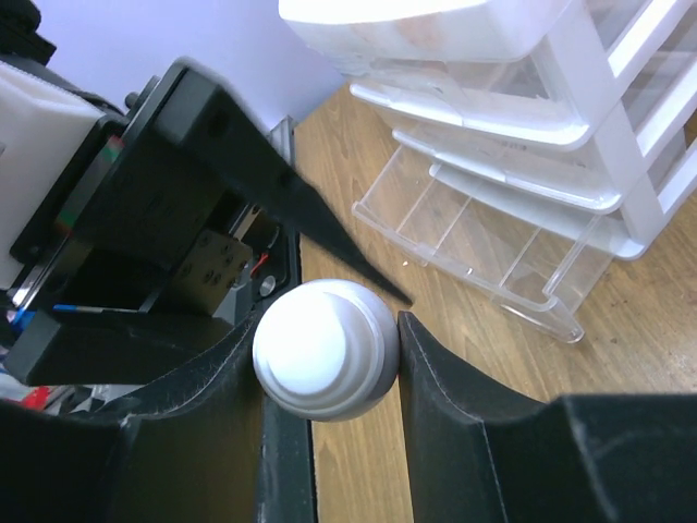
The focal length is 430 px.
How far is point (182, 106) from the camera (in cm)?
11.9
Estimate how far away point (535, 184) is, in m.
0.294
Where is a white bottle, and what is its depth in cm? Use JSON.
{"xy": [325, 351], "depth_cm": 9.7}
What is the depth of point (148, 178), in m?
0.130
